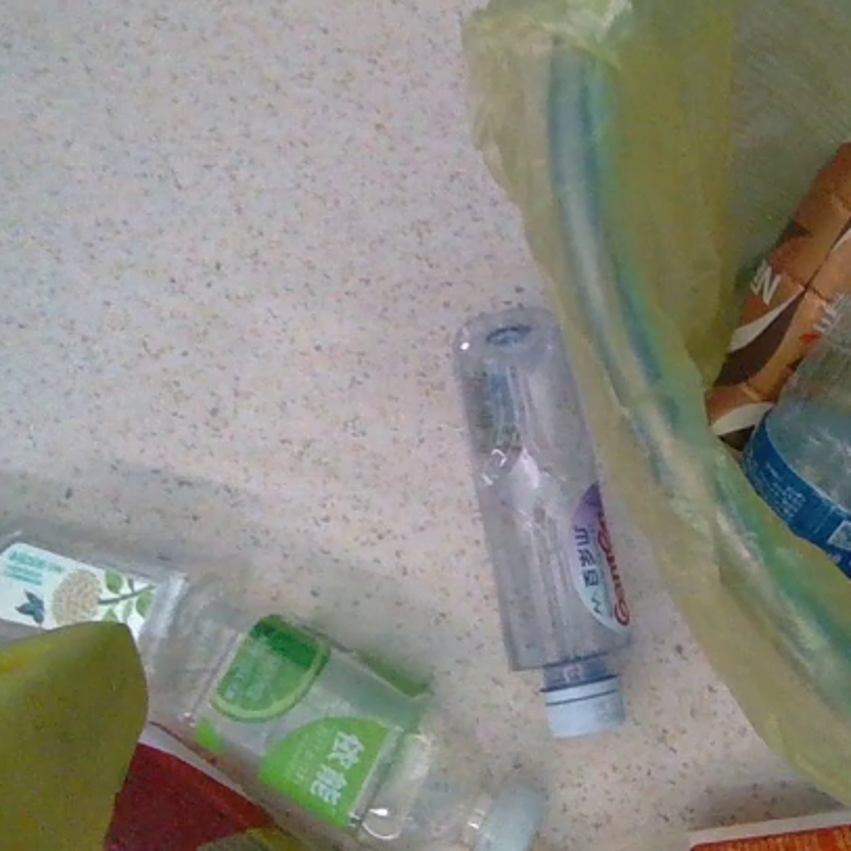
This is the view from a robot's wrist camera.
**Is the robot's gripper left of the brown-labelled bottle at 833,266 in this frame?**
Yes

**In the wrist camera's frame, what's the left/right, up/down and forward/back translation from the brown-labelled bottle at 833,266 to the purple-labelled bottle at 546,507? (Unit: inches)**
left: 4.2, down: 3.8, forward: 1.3

